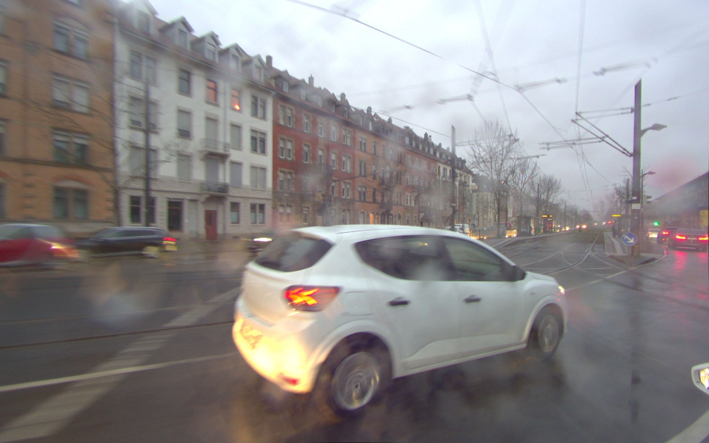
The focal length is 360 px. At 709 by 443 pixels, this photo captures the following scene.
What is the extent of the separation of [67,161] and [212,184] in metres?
10.2

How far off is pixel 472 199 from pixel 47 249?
22477 millimetres

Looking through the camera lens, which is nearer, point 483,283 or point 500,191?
point 483,283

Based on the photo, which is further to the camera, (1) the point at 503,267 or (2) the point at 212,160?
(2) the point at 212,160

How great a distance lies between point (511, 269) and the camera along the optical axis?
3.94 metres

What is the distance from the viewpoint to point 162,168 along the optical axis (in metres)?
29.0

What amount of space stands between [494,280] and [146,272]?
10309 mm

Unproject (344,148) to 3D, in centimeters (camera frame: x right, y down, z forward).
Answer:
(-175, -991, 4984)

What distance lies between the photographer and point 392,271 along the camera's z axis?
10.2ft

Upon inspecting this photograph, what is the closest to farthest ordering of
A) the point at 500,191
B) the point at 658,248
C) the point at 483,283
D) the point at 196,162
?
1. the point at 483,283
2. the point at 658,248
3. the point at 196,162
4. the point at 500,191

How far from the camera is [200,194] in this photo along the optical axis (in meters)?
31.6

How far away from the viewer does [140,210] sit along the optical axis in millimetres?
27761

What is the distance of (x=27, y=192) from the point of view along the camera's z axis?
869 inches

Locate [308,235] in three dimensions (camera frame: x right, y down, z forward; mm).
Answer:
(-382, 84, 2882)

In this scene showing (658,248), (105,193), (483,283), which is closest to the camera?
(483,283)

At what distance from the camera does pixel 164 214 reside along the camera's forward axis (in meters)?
29.1

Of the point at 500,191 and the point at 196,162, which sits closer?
the point at 196,162

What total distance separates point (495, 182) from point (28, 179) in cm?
3519

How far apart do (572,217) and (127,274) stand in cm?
1944

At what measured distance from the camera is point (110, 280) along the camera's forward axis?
933 cm

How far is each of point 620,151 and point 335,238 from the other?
65.0 ft

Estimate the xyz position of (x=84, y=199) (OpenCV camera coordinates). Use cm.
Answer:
(-1872, -161, 2499)

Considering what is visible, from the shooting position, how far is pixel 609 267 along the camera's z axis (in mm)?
17792
